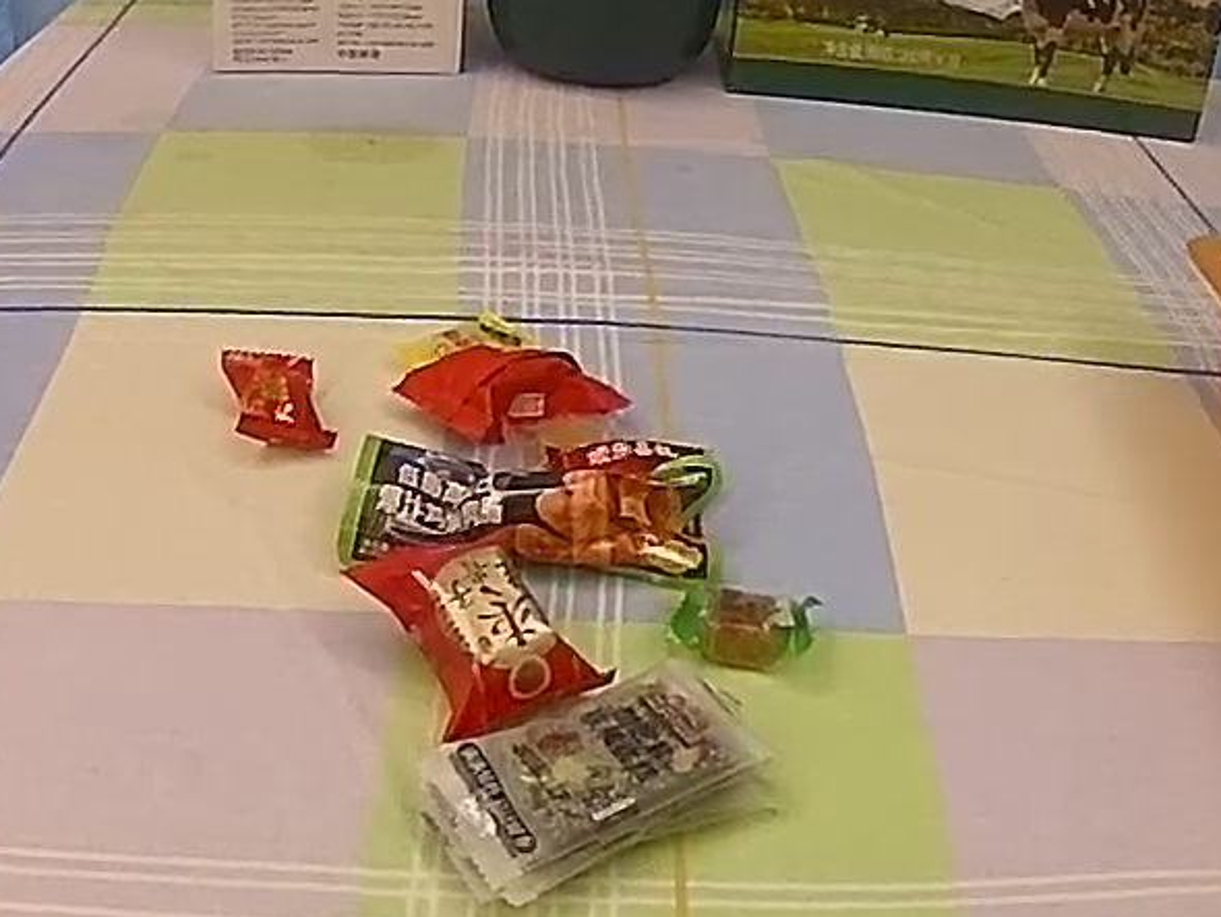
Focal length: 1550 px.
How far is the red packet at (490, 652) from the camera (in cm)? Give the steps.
Physical size ≈ 5.3 cm
Opposite edges: (426, 546), (527, 712)
Size in the image = √((527 − 426)² + (712 − 546)²) = 194 px
Depth = focal length × physical size ÷ size in the image = 1550 × 5.3 ÷ 194 = 42.3 cm
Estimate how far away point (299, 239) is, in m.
0.613
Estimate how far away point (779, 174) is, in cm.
70.9
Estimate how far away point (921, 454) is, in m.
0.542
